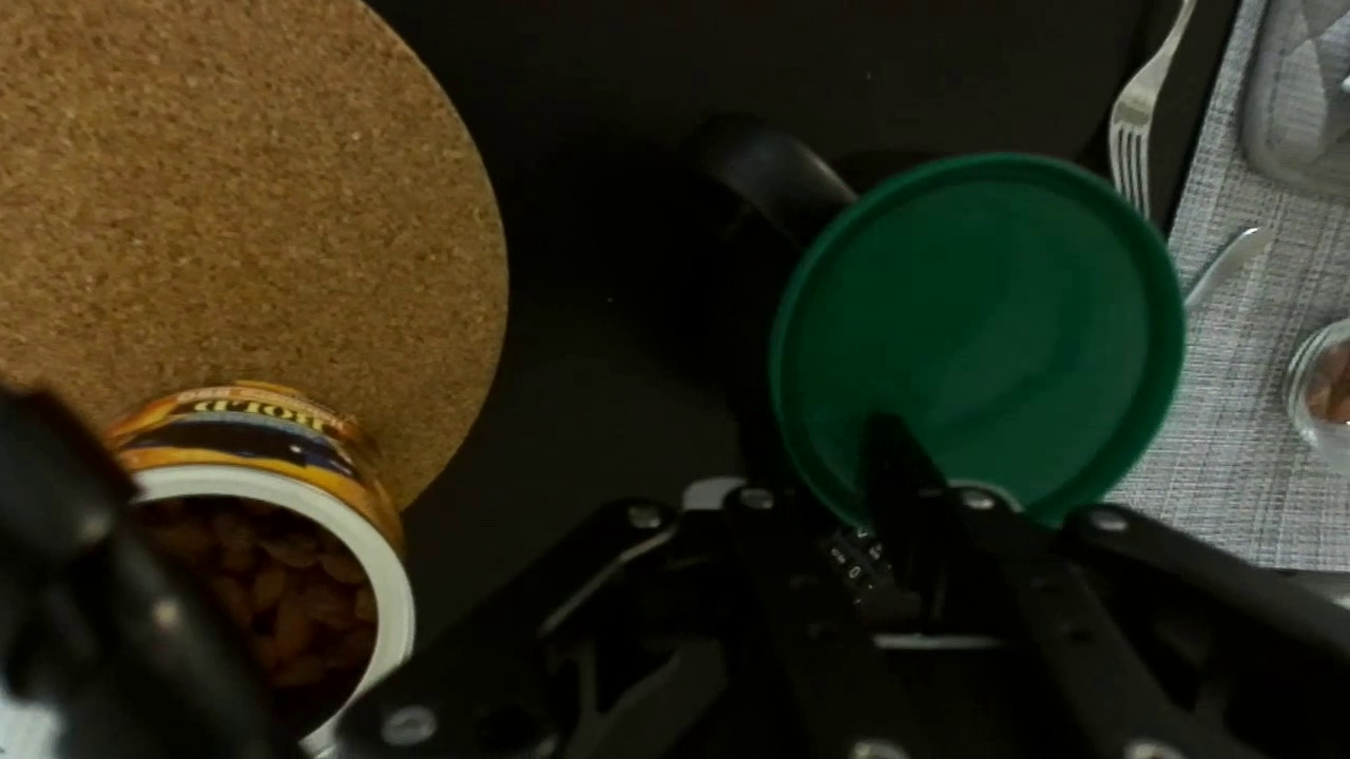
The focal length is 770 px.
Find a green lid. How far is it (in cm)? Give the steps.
Pixel: (982, 317)
Opposite edges: (771, 339), (1183, 339)
Span in pixels = 1183 − 771 = 412 px
Physical span ≈ 9.2 cm
Distance = focal length × physical span ÷ span in pixels = 770 × 9.2 ÷ 412 = 17.2 cm
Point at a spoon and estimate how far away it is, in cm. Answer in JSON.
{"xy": [1249, 244], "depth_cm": 35.9}
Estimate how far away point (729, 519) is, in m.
0.123
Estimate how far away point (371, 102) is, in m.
0.204
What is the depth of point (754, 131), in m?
0.174
